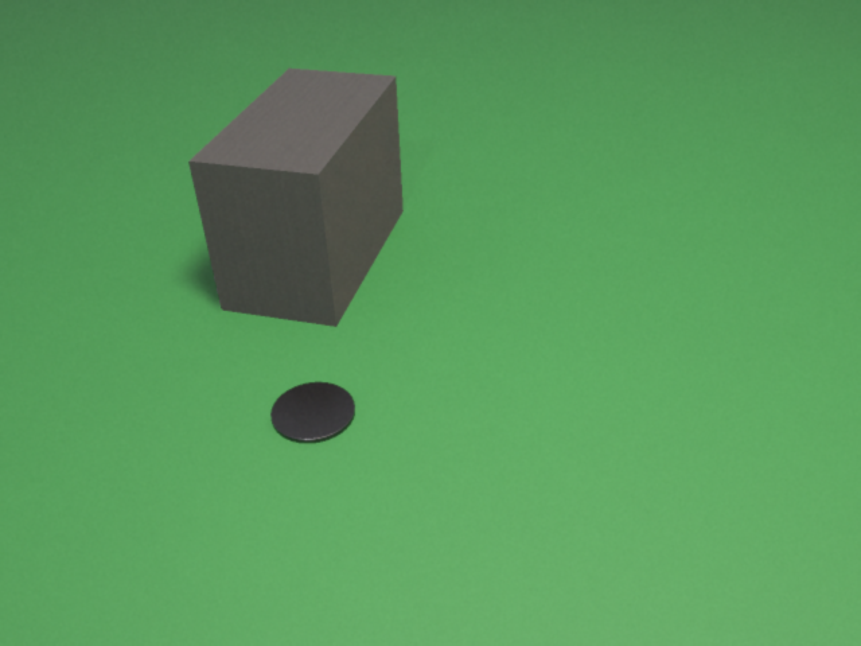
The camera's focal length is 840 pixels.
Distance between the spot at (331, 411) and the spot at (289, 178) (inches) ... 2.8 inches
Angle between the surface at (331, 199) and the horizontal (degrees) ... 90°
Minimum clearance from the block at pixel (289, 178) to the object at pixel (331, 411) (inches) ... 1.2 inches
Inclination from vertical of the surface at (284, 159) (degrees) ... 90°
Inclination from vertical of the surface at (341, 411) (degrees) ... 90°
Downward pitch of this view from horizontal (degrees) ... 37°
